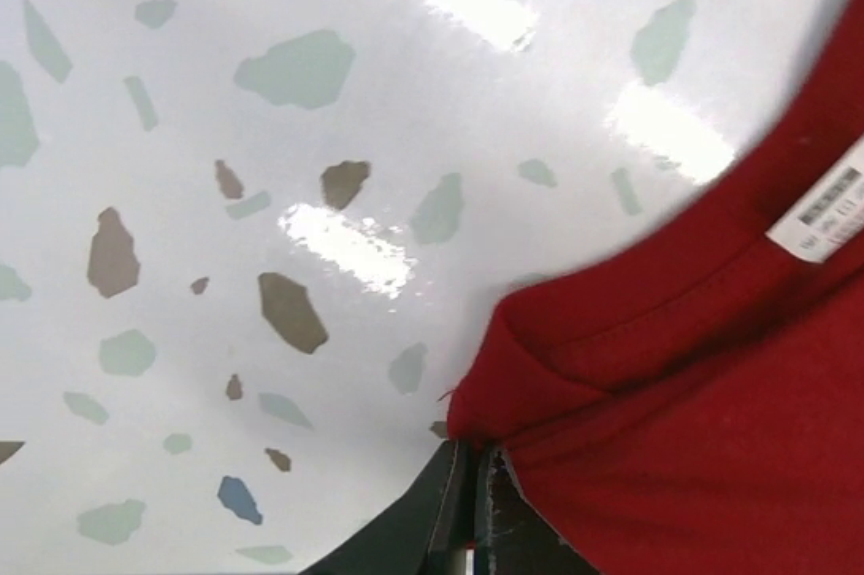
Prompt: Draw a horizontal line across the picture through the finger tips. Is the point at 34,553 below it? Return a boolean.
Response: True

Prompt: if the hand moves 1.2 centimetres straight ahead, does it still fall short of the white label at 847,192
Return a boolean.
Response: True

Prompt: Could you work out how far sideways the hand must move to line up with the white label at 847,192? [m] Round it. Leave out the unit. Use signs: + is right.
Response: 0.08

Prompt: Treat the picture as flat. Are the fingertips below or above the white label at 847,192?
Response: Below

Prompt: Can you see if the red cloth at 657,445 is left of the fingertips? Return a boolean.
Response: False

